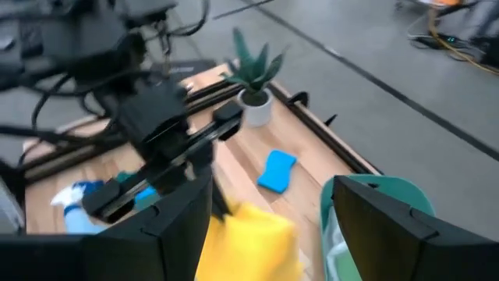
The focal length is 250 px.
Q1. Find: distance between gripper tips and the yellow cloth near (249, 243).
A1. The yellow cloth near (249, 243) is 141 mm away.

